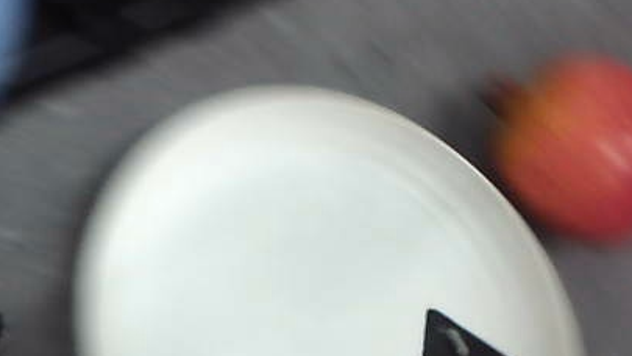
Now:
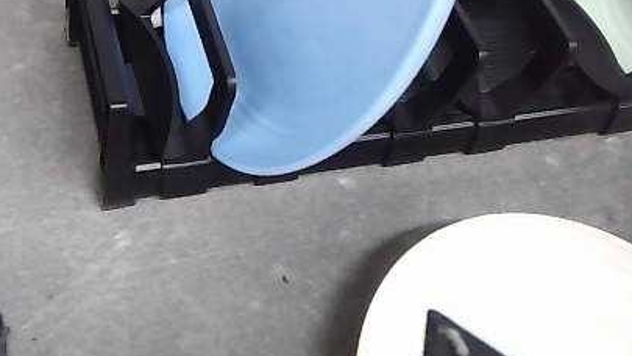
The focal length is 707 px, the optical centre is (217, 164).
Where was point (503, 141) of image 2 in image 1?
[226, 15]
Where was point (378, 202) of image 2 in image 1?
[98, 119]
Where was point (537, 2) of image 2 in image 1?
out of view
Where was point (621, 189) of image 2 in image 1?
[353, 34]
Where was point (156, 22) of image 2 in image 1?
out of view
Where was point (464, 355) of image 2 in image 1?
on the gripper
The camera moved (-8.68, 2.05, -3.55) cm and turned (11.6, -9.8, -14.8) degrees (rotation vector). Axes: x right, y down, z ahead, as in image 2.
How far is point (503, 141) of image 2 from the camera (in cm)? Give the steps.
Same point in image 1: (226, 15)
Lens distortion: small
With the camera's turn undone = (226, 15) rotated by (-11.6, 9.8, 14.8) degrees = (366, 180)
Disparity in x = 366 - 503 = -137 px
Pixels from centre = 366 - 217 = 149 px
Depth = (focal length * move right - pixels from centre * move ahead) / disparity = (707 * (-8.68) - 149 * (-3.55)) / (-137) = (-6136.76 - (-528.95)) / (-137) = -5607.81 / (-137) = 40.9 cm
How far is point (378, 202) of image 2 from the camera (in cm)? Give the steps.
Same point in image 1: (98, 119)
Lens distortion: small
With the camera's turn undone = (98, 119) rotated by (-11.6, 9.8, 14.8) degrees = (216, 248)
Disparity in x = 216 - 378 = -162 px
Pixels from centre = 216 - 217 = -1 px
Depth = (focal length * move right - pixels from centre * move ahead) / disparity = (707 * (-8.68) - (-1) * (-3.55)) / (-162) = (-6136.76 - 3.55) / (-162) = -6140.31 / (-162) = 37.9 cm
